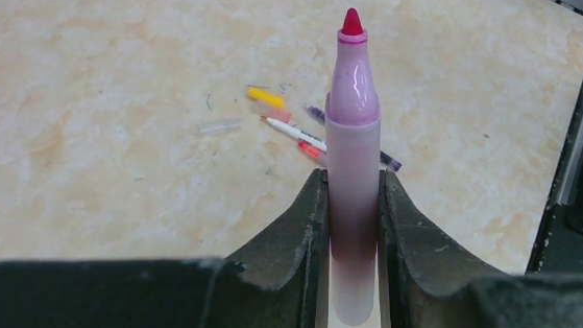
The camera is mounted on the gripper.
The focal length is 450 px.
> Camera distance of the lilac pen seen at (313, 113)?
It's about 19.1 inches away.
> I need the width of the pink pen seen at (353, 100).
0.5 inches or so.
> What's the depth to the pink pen seen at (353, 100)?
Approximately 4.2 inches.
> Give the depth of the yellow cap seen at (258, 93) relative to the camera.
I'd say 18.8 inches.
> how far is the white pen seen at (282, 126) from the lilac pen seen at (313, 113) in real life
They're about 1.5 inches apart.
